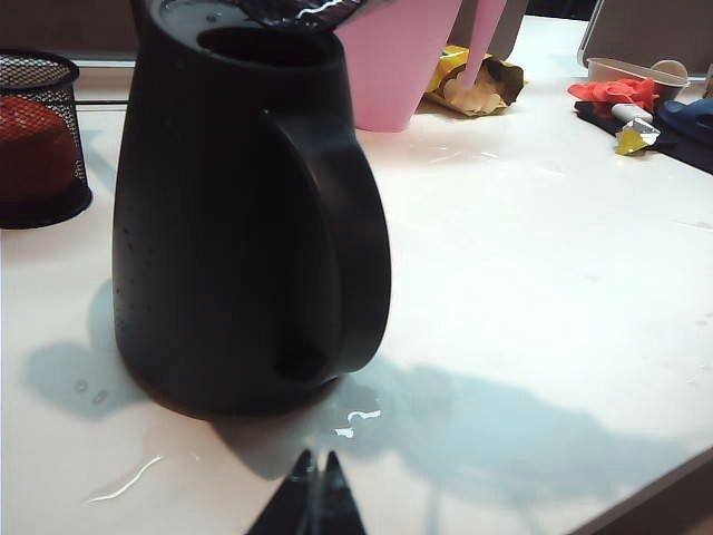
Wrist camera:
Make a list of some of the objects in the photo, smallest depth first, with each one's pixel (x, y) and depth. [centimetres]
black pitcher: [251, 262], 20.2 cm
red sponge: [38, 151], 32.9 cm
black mesh cup: [44, 181], 34.1 cm
pink plastic pitcher: [392, 50], 55.1 cm
crumpled foil wrapper: [636, 135], 68.3 cm
crumpled foil wrapper: [498, 84], 75.6 cm

